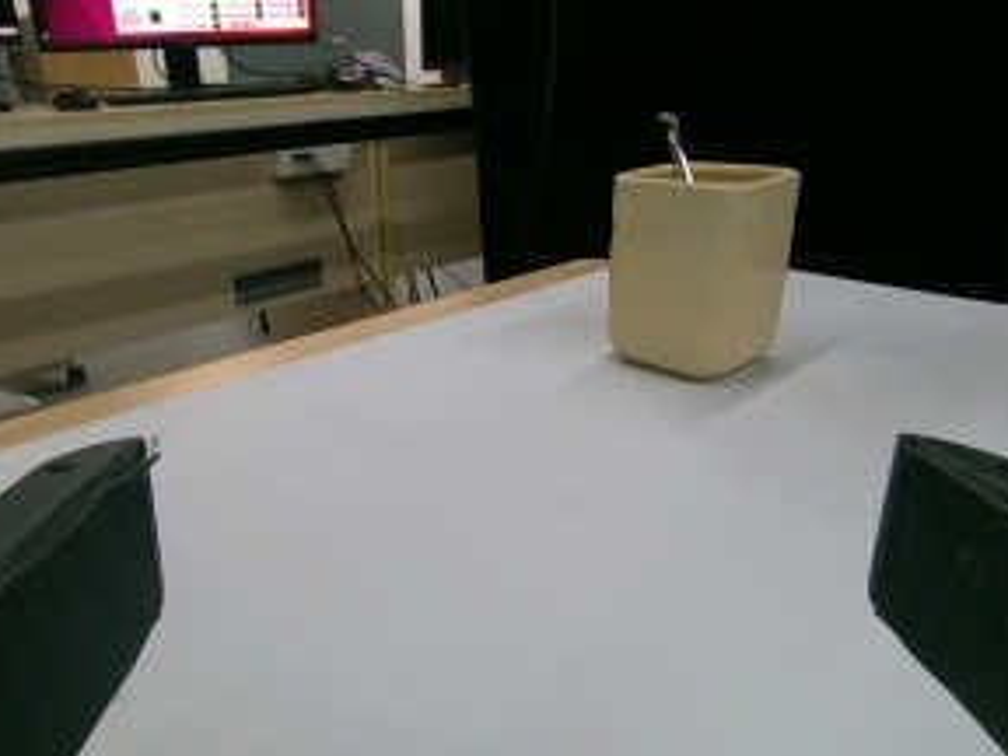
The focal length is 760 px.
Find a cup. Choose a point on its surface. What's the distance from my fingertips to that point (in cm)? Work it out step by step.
Where the fingertips would meet: pixel (496, 470), depth ≈ 11.4 cm
Cup: pixel (701, 236), depth ≈ 39.8 cm
Forward = object depth − fingertip depth = 39.8 − 11.4 = 28.4 cm
Right of the fingertips ≈ 13.2 cm
Down from the fingertips ≈ -10.4 cm
Distance = √(forward² + right² + down²) = √(28.4² + 13.2² + (-10.4)²) = 33.0 cm
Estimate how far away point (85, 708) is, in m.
0.076
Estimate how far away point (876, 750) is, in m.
0.201
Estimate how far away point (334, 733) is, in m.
0.216
